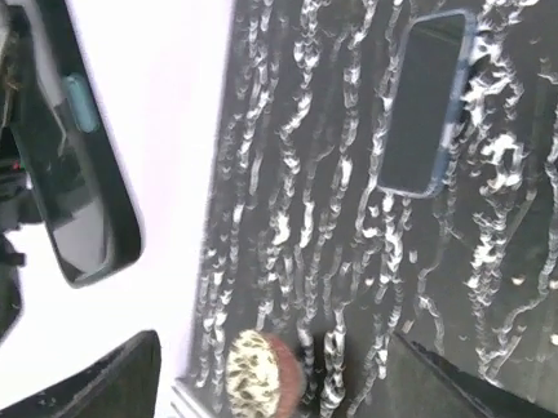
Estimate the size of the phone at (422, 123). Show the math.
Real size ≈ 15.7 cm
Opposite edges: (409, 195), (444, 13)
Size in pixels = √((444 − 409)² + (195 − 13)²) = 185 px
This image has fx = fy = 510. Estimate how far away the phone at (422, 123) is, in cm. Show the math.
Distance = focal length × real size / size in pixels = 510 × 15.7 / 185 = 43.3 cm
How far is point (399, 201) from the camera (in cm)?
46.2
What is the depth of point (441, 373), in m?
0.105
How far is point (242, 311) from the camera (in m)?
0.708
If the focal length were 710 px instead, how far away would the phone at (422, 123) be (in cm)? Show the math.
Distance = focal length × real size / size in pixels = 710 × 15.7 / 185 = 60.3 cm
